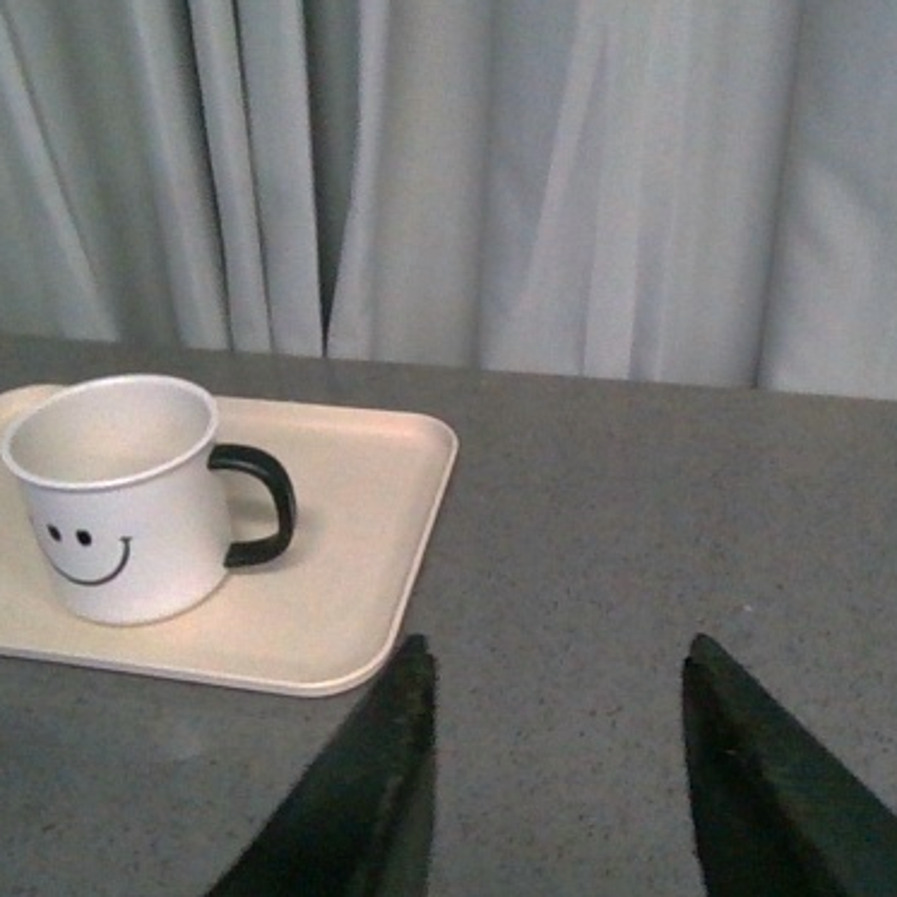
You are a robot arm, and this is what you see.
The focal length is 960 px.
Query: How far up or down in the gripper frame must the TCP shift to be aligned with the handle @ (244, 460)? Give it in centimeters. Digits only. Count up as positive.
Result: -14.5
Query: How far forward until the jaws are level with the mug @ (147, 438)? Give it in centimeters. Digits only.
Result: 32.5
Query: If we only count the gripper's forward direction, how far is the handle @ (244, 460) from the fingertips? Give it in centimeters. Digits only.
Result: 28.5
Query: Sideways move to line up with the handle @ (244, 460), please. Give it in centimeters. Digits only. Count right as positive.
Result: -11.3
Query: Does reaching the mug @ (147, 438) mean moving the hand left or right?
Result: left
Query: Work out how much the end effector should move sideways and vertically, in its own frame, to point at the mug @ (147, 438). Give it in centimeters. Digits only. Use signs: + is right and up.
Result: (-17.0, -15.7)
